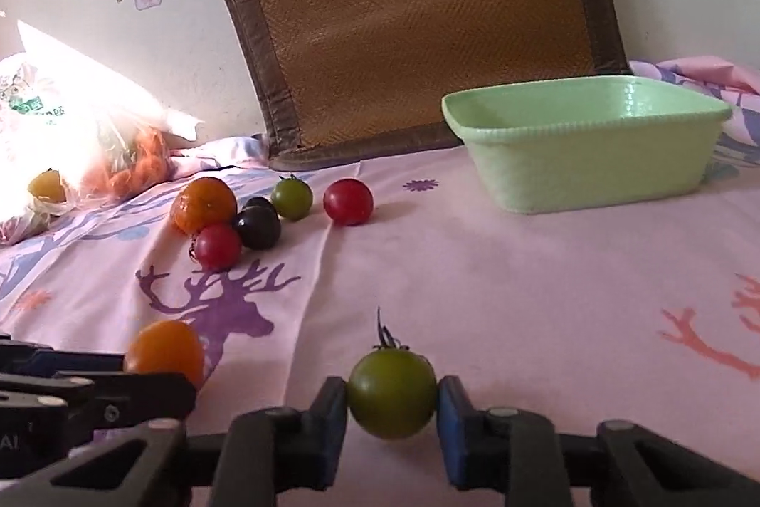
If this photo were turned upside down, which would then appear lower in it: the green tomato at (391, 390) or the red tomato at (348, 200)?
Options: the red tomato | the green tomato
the red tomato
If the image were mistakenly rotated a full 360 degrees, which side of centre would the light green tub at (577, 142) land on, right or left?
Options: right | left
right
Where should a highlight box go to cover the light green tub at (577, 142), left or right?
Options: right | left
right
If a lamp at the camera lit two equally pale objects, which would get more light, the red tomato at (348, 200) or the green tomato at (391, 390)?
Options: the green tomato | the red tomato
the green tomato
